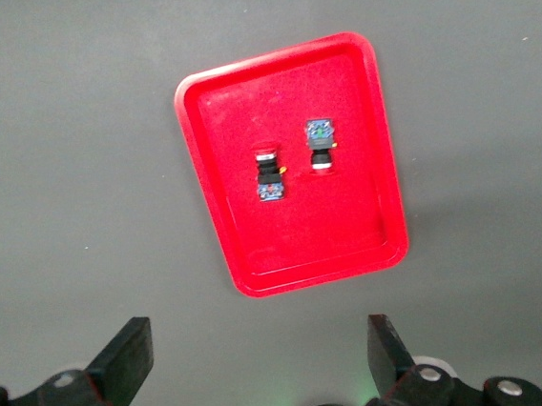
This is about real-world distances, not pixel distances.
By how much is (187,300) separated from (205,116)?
29.4 cm

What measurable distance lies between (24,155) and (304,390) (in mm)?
583

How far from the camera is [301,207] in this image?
552mm

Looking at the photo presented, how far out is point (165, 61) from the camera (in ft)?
1.633

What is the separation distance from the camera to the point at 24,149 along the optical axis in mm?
538

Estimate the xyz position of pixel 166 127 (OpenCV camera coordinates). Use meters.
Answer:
(-0.146, -0.107, 0.523)

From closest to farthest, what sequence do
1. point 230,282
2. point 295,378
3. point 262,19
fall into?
point 262,19, point 230,282, point 295,378

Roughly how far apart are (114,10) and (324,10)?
0.894 ft

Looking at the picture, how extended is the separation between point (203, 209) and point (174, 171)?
0.231 feet

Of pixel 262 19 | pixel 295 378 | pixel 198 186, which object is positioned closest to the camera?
pixel 262 19

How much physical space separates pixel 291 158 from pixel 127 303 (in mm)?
355

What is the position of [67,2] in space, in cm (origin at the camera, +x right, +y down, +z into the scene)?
(-26.3, -25.9, 48.1)

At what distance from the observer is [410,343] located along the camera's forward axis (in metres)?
0.612

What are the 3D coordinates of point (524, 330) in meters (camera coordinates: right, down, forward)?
(0.423, 0.213, 0.599)

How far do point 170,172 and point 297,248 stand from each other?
220 mm

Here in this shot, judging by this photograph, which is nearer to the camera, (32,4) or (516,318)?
(32,4)

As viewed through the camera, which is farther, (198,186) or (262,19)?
(198,186)

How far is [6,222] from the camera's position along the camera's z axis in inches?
22.52

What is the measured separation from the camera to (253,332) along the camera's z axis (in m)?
0.615

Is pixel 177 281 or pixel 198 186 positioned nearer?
pixel 198 186

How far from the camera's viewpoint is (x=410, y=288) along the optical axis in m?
0.584

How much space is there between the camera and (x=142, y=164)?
540mm

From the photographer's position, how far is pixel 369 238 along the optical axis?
22.08 inches
